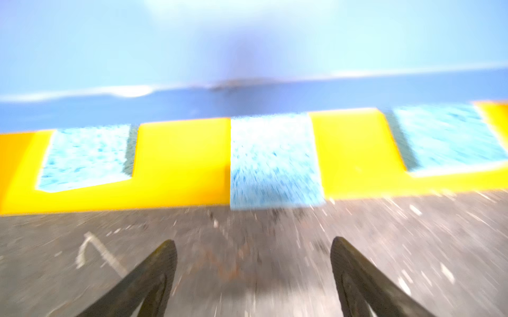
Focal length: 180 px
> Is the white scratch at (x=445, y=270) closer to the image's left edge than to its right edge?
No
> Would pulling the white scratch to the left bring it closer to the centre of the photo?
Yes
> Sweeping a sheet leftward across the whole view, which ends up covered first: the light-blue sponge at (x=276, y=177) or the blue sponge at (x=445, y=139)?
The blue sponge
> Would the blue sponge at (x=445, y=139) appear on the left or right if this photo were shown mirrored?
Left
